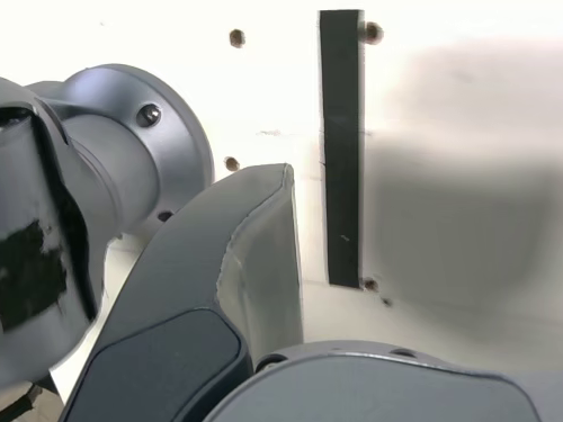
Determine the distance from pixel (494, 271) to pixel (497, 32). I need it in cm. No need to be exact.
12 cm
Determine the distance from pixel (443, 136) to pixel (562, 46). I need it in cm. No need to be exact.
6 cm
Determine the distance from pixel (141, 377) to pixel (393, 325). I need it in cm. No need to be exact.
22 cm
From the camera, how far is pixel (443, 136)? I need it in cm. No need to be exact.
20 cm
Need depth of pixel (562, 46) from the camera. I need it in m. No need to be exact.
0.17 m
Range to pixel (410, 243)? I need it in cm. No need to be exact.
23 cm
